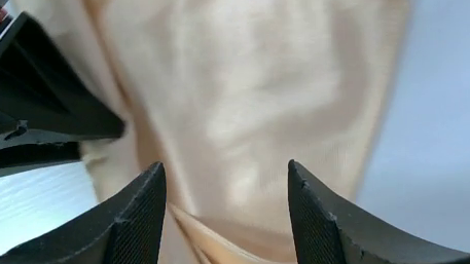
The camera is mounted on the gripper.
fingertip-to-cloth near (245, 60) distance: 4 inches
